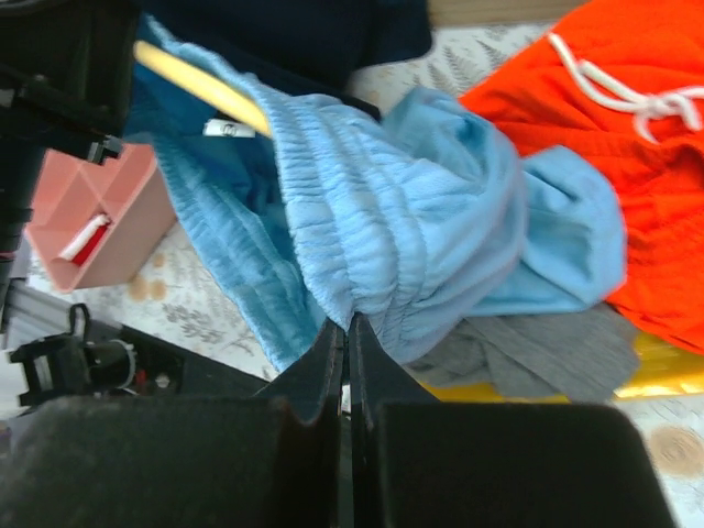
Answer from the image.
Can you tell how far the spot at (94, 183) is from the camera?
Approx. 52.3 cm.
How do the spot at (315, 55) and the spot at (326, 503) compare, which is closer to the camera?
The spot at (326, 503).
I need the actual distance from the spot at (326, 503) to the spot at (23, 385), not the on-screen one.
Approx. 51.9 cm.
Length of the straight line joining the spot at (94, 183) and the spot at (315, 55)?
Approx. 34.8 cm.
